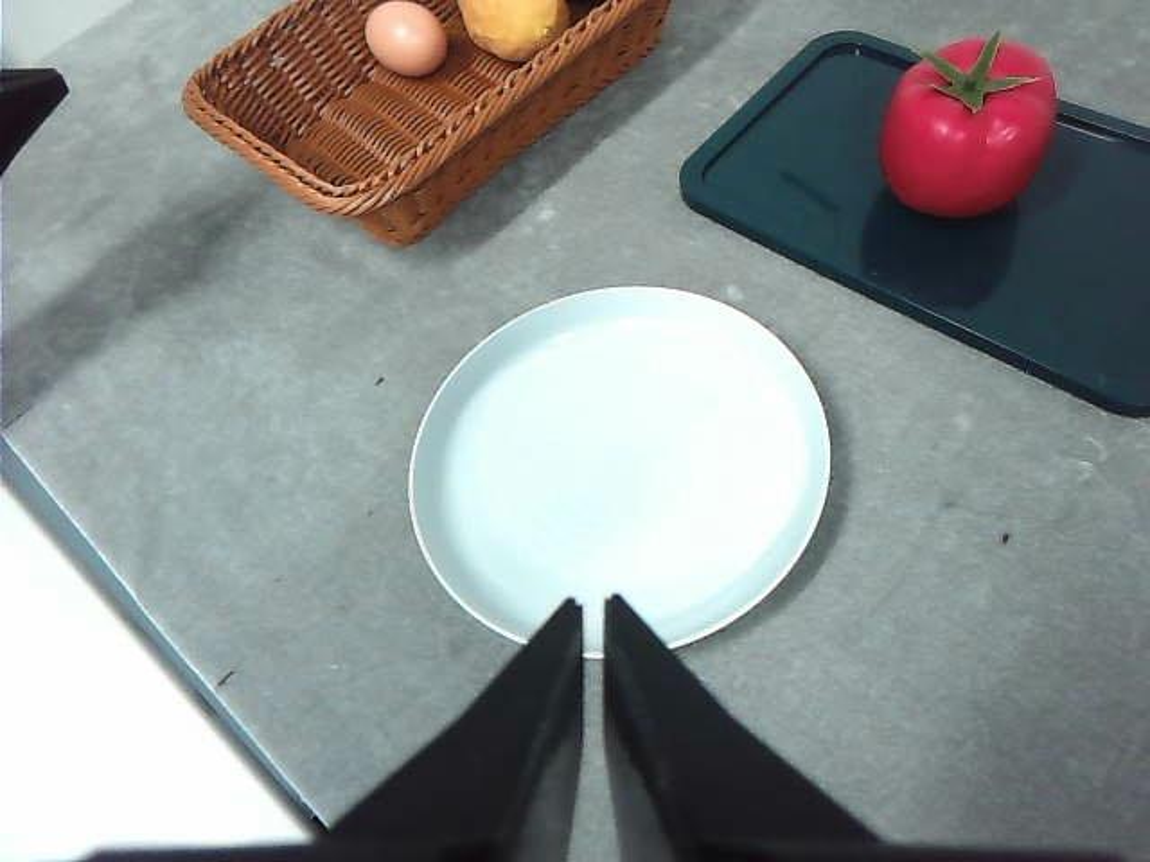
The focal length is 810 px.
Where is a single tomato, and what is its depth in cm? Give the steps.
Location: (965, 126)
Edges: (890, 101), (1045, 153)
Apparent span = sqrt((1045 - 890)^2 + (153 - 101)^2) = 163 px
Real span ≈ 7.2 cm
Distance = focal length * real span / apparent span = 810 * 7.2 / 163 = 35.8 cm
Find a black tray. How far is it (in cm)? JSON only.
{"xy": [809, 180], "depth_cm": 44.0}
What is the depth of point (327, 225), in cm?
49.6
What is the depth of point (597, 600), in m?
0.34
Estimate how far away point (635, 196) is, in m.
0.46
